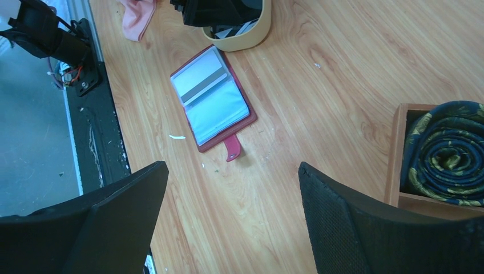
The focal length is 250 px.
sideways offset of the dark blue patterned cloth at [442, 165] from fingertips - right by 19.3 cm
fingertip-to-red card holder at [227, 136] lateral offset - left by 1.3 cm
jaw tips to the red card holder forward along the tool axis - 15.3 cm
